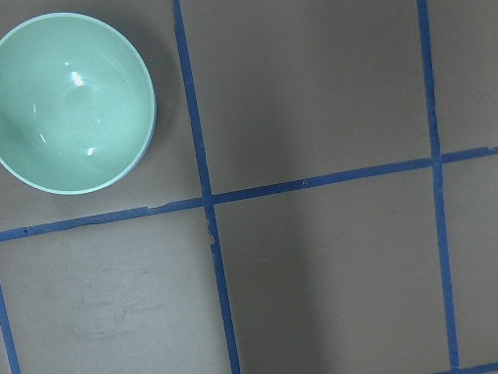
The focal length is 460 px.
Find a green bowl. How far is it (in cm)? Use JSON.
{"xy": [66, 104], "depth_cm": 45.5}
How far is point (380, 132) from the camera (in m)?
0.469
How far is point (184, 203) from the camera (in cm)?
48.1
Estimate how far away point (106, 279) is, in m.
0.493
